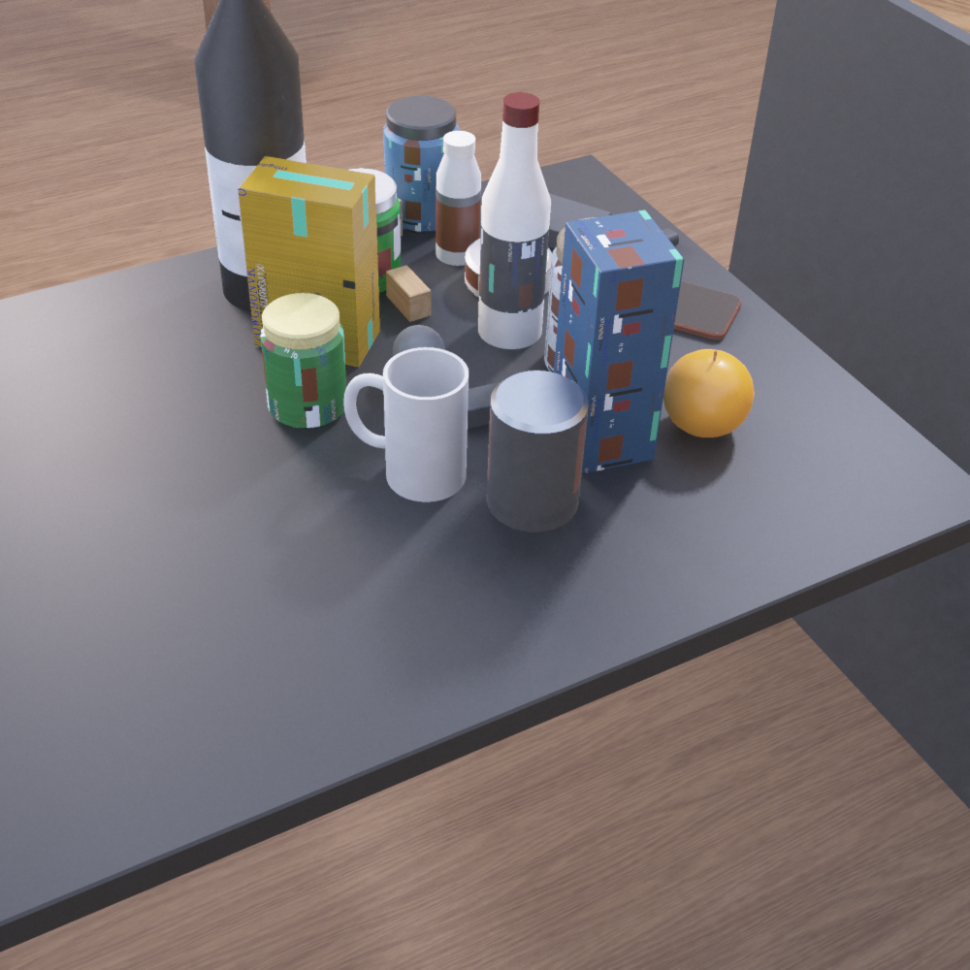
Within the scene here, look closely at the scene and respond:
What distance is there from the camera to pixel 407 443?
3.381 ft

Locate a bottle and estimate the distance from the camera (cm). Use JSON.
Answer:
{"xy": [514, 233], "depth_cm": 114.0}

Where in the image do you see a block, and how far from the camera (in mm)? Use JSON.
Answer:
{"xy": [408, 293], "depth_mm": 1233}

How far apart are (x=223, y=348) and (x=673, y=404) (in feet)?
1.358

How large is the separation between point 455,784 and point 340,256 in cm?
77.8

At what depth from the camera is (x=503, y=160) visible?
3.662ft

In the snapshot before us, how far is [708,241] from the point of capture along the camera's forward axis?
8.525 ft

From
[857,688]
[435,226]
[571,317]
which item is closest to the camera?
[571,317]

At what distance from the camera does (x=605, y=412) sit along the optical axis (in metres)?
1.060

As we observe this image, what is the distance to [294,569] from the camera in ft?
3.310

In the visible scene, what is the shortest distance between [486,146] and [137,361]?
1.797 metres

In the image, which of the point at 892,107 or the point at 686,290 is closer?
the point at 686,290

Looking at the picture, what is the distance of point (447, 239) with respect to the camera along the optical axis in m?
1.306

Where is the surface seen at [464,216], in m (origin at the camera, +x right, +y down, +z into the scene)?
(-0.020, -0.260, 1.287)

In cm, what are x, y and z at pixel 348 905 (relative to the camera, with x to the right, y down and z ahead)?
(-15.6, 48.3, 152.2)

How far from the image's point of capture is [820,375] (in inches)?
47.52

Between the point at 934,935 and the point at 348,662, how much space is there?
3.027 ft

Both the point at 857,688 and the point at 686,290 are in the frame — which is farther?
the point at 857,688

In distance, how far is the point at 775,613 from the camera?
1009 millimetres
